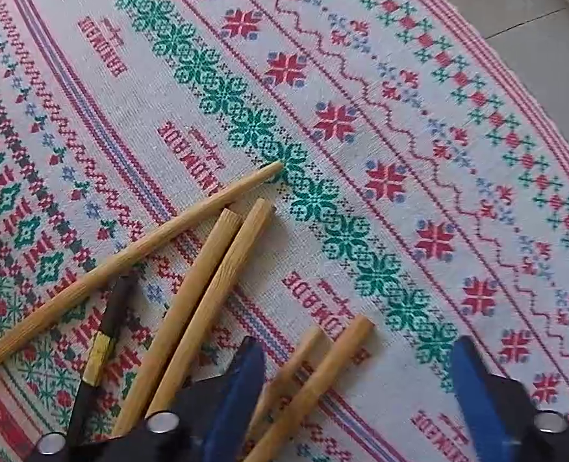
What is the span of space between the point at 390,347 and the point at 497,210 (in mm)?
69

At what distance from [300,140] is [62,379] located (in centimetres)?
12.7

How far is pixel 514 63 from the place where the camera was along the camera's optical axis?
1.438ft

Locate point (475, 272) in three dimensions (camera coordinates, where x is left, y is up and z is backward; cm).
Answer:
(-7.2, -1.6, -13.9)

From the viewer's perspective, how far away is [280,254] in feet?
0.451

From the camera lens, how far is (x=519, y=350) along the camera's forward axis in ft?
0.451

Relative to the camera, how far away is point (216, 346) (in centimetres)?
13.3

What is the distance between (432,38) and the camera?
149mm

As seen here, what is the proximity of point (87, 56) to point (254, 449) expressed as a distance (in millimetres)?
165

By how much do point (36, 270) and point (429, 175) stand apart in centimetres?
15.5

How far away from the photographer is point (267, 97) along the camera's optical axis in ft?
0.469

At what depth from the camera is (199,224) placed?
0.137 metres

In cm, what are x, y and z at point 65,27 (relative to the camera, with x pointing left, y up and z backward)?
(10.3, 9.0, -14.4)

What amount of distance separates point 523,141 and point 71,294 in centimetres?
18.7

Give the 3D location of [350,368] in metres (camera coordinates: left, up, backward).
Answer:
(-0.022, -0.048, -0.134)

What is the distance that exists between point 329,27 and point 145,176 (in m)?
0.091

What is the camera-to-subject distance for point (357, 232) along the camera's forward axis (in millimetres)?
140

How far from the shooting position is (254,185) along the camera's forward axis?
0.136 m
